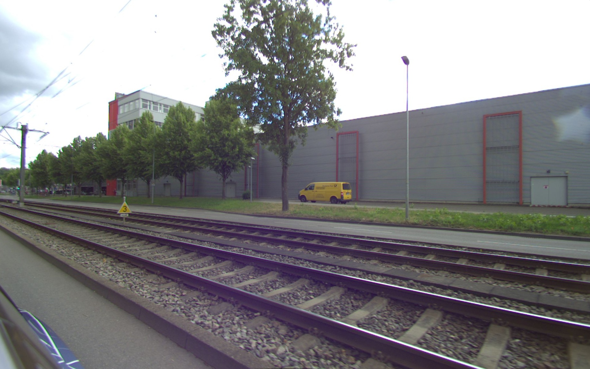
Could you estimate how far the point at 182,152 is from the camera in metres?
41.7

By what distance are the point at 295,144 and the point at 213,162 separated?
600 inches

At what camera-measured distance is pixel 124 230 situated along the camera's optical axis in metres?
11.8

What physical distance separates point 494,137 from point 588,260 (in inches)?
907

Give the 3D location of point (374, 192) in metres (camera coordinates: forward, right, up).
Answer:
(32.76, 8.97, -0.94)

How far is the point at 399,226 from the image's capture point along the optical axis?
15.1 meters

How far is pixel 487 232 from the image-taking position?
1274 cm

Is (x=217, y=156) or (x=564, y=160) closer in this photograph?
(x=564, y=160)

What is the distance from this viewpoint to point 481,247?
870 centimetres

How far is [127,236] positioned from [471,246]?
10.5m

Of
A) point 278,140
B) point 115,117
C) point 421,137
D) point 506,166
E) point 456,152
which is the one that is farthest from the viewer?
point 115,117

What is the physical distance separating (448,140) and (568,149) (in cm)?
838

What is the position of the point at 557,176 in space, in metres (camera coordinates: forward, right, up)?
(23.75, 20.73, 0.54)

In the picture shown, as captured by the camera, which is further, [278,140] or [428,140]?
[428,140]

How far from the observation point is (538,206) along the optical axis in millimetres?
24430

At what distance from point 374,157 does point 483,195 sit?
10.7 metres

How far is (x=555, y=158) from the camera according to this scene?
23.9m

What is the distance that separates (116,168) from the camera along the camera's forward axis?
2073 inches

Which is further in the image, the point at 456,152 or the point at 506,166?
the point at 456,152

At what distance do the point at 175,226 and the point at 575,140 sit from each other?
2885cm

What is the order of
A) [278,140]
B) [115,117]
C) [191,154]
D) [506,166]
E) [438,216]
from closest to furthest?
[438,216]
[278,140]
[506,166]
[191,154]
[115,117]

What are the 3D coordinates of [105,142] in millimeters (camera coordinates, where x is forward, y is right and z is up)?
(61157, -36830, 7888)

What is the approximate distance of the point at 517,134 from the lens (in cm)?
2543
